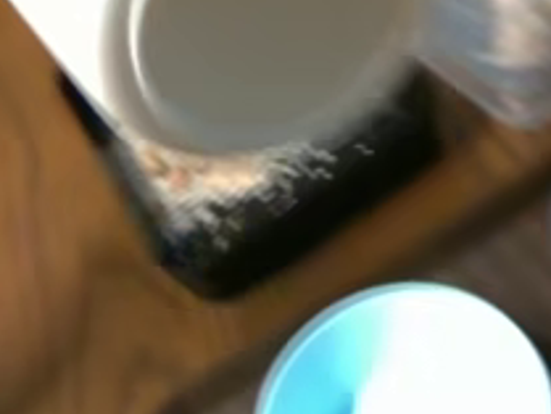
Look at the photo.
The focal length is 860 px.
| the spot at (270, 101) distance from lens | 135 mm. |
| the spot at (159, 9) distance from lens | 113 mm. |
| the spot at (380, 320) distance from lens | 390 mm. |
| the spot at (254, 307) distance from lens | 477 mm. |
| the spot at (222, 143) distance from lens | 137 mm. |
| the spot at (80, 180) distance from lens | 607 mm. |
